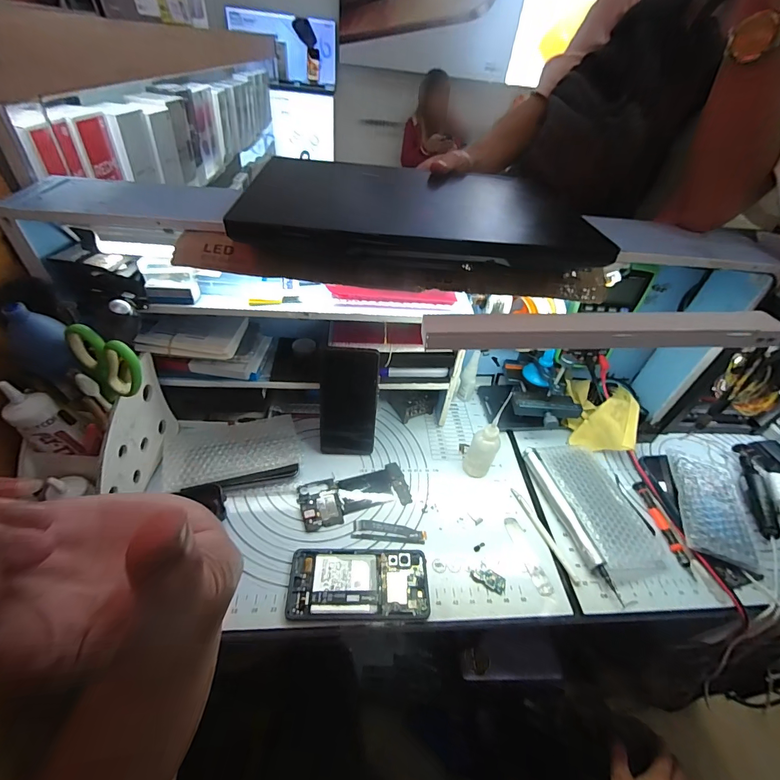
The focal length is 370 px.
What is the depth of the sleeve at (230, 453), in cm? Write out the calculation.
Edge pixels: (162, 460), (299, 446)
Real span across the line of sight ≈ 19.0 cm
Span in pixels = √((299 − 162)² + (460 − 446)²) = 138 px
Depth = focal length × real span ÷ span in pixels = 370 × 19.0 ÷ 138 = 50.9 cm
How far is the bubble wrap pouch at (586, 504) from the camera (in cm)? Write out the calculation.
Edge pixels: (555, 446), (637, 580)
Real span across the line of sight ≈ 21.2 cm
Span in pixels = √((637 − 555)² + (580 − 446)²) = 157 px
Depth = focal length × real span ÷ span in pixels = 370 × 21.2 ÷ 157 = 50.0 cm
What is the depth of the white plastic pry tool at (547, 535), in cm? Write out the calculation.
Edge pixels: (513, 488), (579, 585)
Real span across the line of sight ≈ 15.3 cm
Span in pixels = √((579 − 513)² + (585 − 488)²) = 117 px
Depth = focal length × real span ÷ span in pixels = 370 × 15.3 ÷ 117 = 48.4 cm
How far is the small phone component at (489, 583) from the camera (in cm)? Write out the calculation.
Edge pixels: (470, 569), (505, 591)
Real span across the line of sight ≈ 4.8 cm
Span in pixels = √((505 − 470)² + (591 − 569)²) = 41 px
Depth = focal length × real span ÷ span in pixels = 370 × 4.8 ÷ 41 = 43.3 cm
